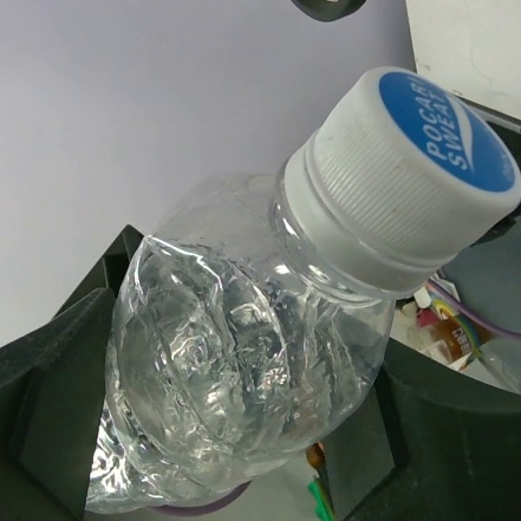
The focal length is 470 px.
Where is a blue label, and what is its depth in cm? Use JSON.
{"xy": [434, 119], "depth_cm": 7.9}
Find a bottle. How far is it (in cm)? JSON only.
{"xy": [253, 313], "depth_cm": 9.7}
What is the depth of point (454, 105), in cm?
8.5
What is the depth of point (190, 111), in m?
0.69
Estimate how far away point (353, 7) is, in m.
0.24
